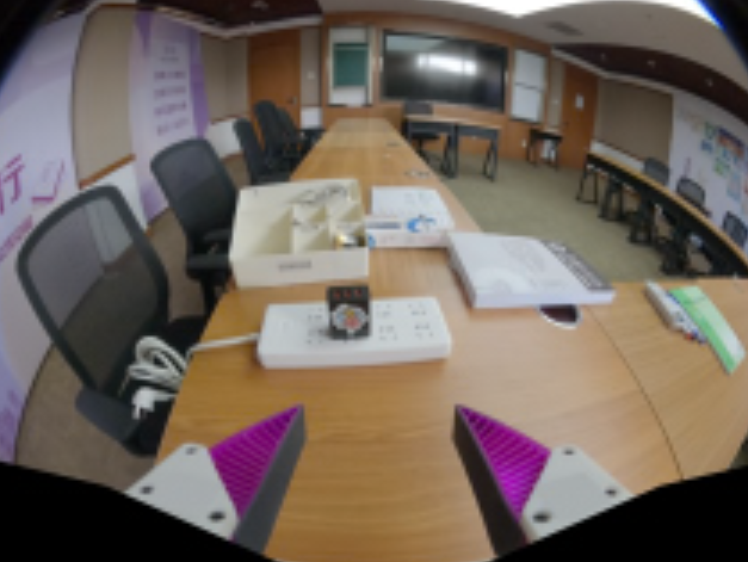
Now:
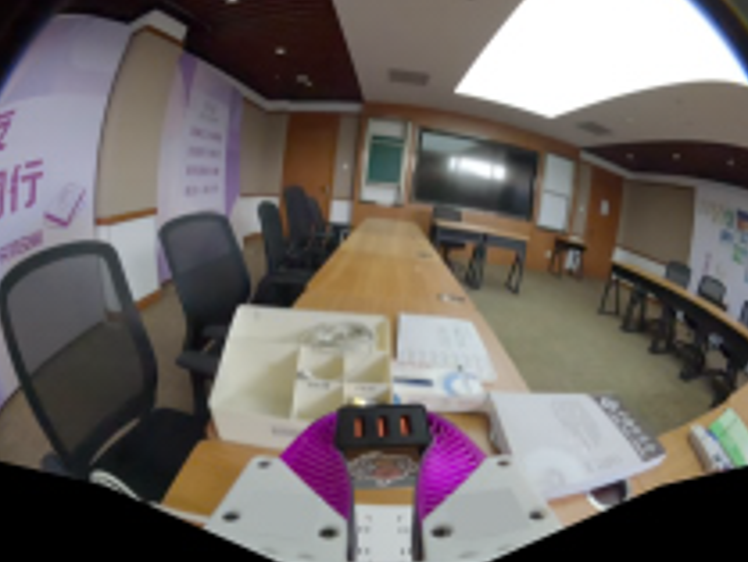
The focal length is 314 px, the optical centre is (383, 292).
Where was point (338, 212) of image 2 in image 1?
[309, 119]
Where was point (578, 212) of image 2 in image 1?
[552, 105]
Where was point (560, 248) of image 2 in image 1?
[535, 138]
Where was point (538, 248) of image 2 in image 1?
[513, 138]
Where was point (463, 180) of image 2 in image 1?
[432, 76]
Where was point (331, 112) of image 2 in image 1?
[290, 28]
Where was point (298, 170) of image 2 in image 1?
[264, 86]
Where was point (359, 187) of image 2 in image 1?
[327, 93]
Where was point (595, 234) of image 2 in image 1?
[571, 126]
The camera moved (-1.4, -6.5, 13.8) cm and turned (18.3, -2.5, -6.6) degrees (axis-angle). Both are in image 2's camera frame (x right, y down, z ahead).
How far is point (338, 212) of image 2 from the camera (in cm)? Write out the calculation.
In image 1: (309, 119)
Lens distortion: too large to triangulate
Depth ≈ 533.2 cm
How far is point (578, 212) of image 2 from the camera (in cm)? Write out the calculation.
In image 1: (552, 105)
Lens distortion: too large to triangulate
Depth ≈ 534.3 cm
